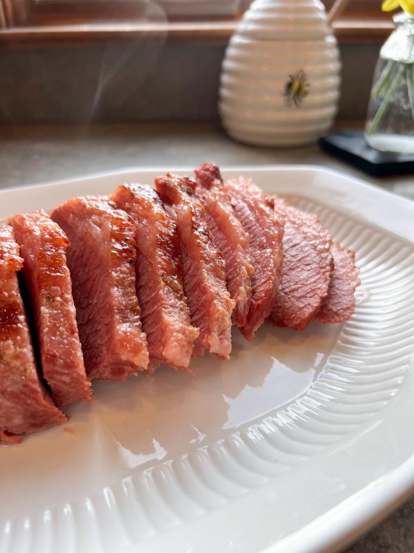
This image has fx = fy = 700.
**How much is the width of the bee decal on jar? A rough figure will do.**
It measures about 19 mm.

**So how long's the bee decal on jar? A rough figure will do.**
29 mm.

**Does the slice of corned beef seen at [52, 305] stretch wider than 10 mm? True or false?**
true

**How far is it from the slice of corned beef seen at [52, 305] over to the green flower stem seen at [387, 99]? A rough figure will do.**
Approximately 327 mm.

